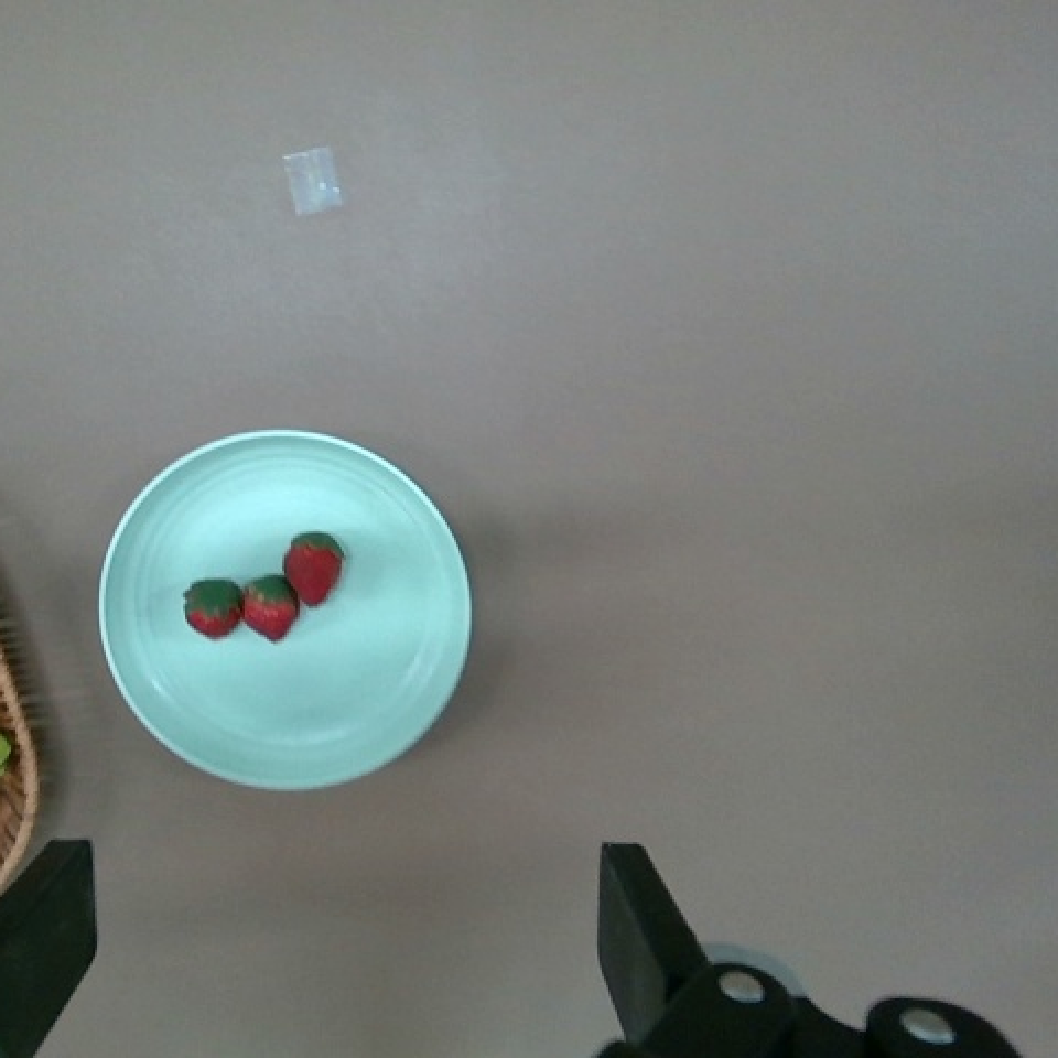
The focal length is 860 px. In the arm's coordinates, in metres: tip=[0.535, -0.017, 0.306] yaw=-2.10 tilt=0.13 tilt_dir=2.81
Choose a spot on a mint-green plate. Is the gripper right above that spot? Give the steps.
Mint-green plate: pixel (305, 710)
Going straight down, the gripper lands at: (368, 528)
Offset right in the picture ≈ -0.039 m
Offset up in the picture ≈ -0.105 m
Picture right, in the arm's axes = (cos(yaw), sin(yaw)) = (cos(-2.10), sin(-2.10)) = (-0.505, -0.863)
Picture up, in the arm's axes = (-sin(yaw), cos(yaw)) = (0.863, -0.505)
Move = offset right * picture right + offset up * picture up = -0.039 * (-0.505, -0.863) + (-0.105) * (0.863, -0.505) = (-0.071, 0.087) m
New position = tip + move = (0.535, -0.017) + (-0.071, 0.087) = (0.464, 0.070) m
Length of the move = sqrt((-0.071)^2 + 0.087^2) = 0.112 m
Lined up (within 0.02 m)? 0.112 >= 0.02, so no
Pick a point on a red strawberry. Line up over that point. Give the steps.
Red strawberry: pixel (316, 556)
Going straight down, the gripper lands at: (368, 528)
Offset right in the picture ≈ -0.027 m
Offset up in the picture ≈ -0.008 m
Picture right, in the arm's axes = (cos(yaw), sin(yaw)) = (cos(-2.10), sin(-2.10)) = (-0.505, -0.863)
Picture up, in the arm's axes = (-sin(yaw), cos(yaw)) = (0.863, -0.505)
Move = offset right * picture right + offset up * picture up = -0.027 * (-0.505, -0.863) + (-0.008) * (0.863, -0.505) = (0.007, 0.027) m
New position = tip + move = (0.535, -0.017) + (0.007, 0.027) = (0.542, 0.010) m
Length of the move = sqrt(0.007^2 + 0.027^2) = 0.028 m
Lined up before the move (within 0.02 m)? 0.028 >= 0.02, so no
